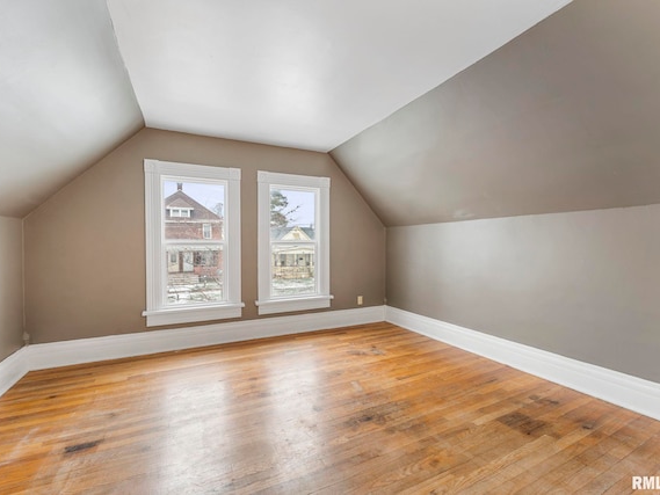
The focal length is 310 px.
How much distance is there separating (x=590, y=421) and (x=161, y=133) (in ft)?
14.4

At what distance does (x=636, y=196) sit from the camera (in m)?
2.25

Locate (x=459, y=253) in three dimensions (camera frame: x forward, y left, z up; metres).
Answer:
(3.61, -1.49, -0.07)

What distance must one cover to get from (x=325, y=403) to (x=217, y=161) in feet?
9.07

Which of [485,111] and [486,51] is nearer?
[486,51]

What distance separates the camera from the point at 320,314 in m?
4.13

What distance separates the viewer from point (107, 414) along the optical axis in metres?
2.05

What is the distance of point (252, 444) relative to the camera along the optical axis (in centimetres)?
178

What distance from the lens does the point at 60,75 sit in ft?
5.28

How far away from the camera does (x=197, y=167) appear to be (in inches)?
132

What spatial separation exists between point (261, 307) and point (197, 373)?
116cm

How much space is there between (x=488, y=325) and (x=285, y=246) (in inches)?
98.1

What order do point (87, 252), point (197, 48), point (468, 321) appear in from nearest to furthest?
1. point (197, 48)
2. point (87, 252)
3. point (468, 321)

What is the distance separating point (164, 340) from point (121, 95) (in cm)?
238

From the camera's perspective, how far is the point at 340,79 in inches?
90.4

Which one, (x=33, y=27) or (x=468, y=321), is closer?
(x=33, y=27)

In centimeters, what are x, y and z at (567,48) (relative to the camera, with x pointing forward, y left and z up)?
(171, -127, 107)

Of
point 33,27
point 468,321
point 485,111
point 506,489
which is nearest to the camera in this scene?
point 33,27

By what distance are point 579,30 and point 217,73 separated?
2.17 m

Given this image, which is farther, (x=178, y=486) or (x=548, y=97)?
(x=548, y=97)

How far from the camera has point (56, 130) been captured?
6.49 ft

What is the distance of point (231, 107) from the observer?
2706 millimetres

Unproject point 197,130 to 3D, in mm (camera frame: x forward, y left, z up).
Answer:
(3241, 1437, 1264)
